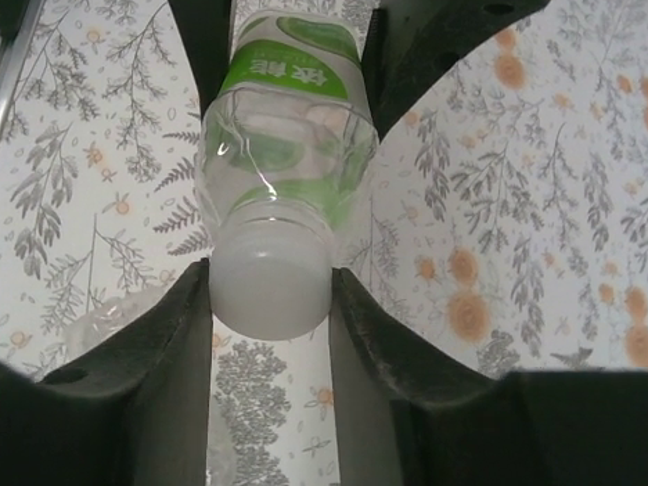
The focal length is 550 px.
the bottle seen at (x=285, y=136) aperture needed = 0.052 meters
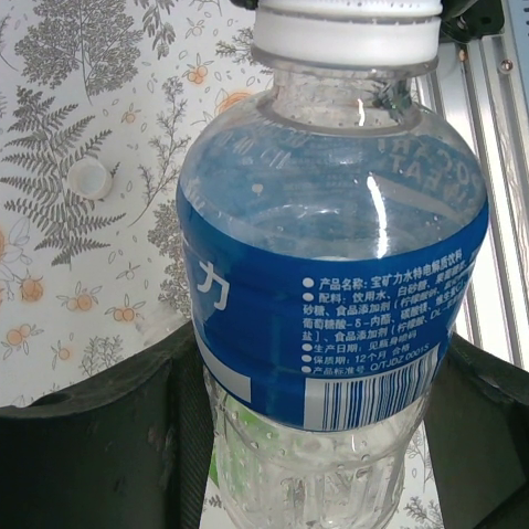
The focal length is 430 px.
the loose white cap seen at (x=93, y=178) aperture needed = 0.032 meters
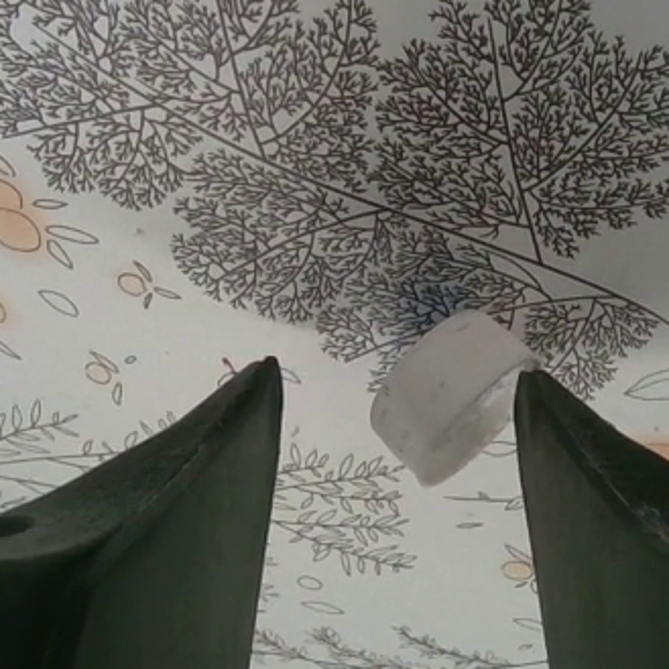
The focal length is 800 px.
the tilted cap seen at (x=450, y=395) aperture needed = 0.031 meters
